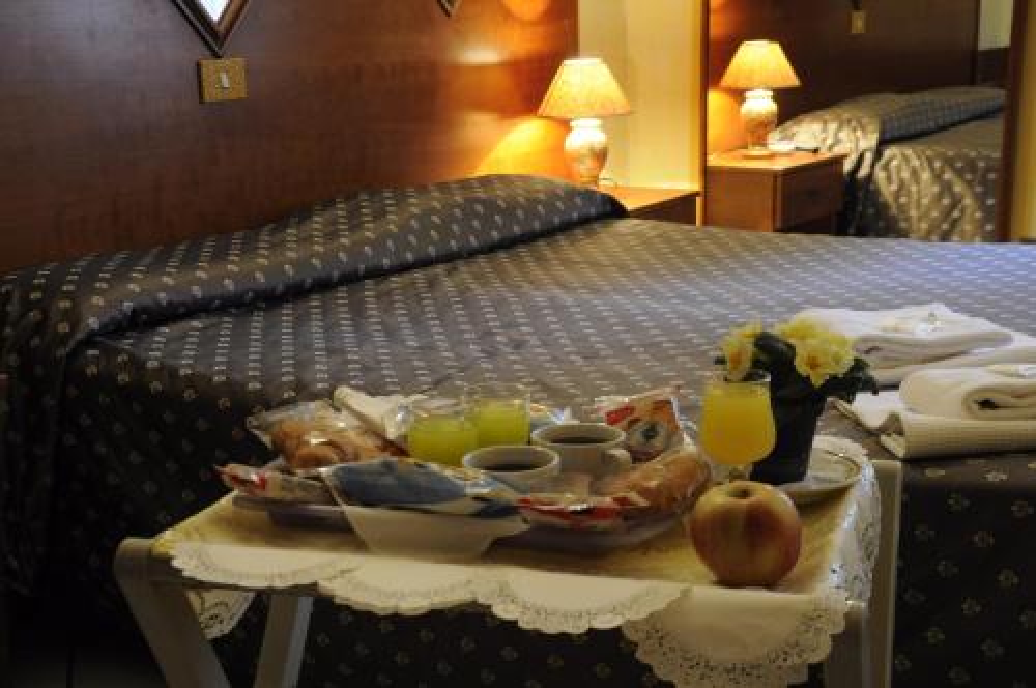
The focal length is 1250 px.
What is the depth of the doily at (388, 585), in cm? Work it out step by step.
Endpoints: (318, 582), (472, 592)
Actual span ≈ 14.4 cm
Apparent span = √((472 − 318)² + (592 − 582)²) = 154 px
Distance from the camera = focal length × actual span / apparent span = 1250 × 14.4 / 154 = 116.9 cm
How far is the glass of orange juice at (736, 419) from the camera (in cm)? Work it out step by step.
Endpoints: (745, 380), (745, 477)
Actual span ≈ 10.0 cm
Apparent span = 477 − 380 = 97 px
Distance from the camera = focal length × actual span / apparent span = 1250 × 10.0 / 97 = 128.9 cm
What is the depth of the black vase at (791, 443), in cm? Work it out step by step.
Endpoints: (796, 401), (774, 485)
Actual span ≈ 9.4 cm
Apparent span = √((796 − 774)² + (485 − 401)²) = 87 px
Distance from the camera = focal length × actual span / apparent span = 1250 × 9.4 / 87 = 135.1 cm
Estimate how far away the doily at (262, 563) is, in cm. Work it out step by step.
Endpoints: (171, 562), (341, 573)
Actual span ≈ 16.6 cm
Apparent span = √((341 − 171)² + (573 − 562)²) = 170 px
Distance from the camera = focal length × actual span / apparent span = 1250 × 16.6 / 170 = 122.1 cm
